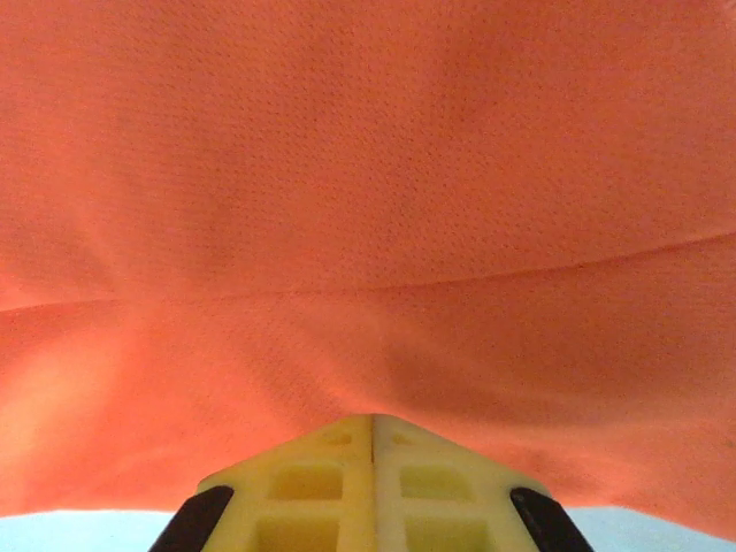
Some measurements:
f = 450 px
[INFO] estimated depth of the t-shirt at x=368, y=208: 9.4 cm
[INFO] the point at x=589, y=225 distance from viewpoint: 8.7 cm
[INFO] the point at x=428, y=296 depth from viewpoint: 9.9 cm
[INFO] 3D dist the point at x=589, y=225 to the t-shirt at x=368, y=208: 4.3 cm
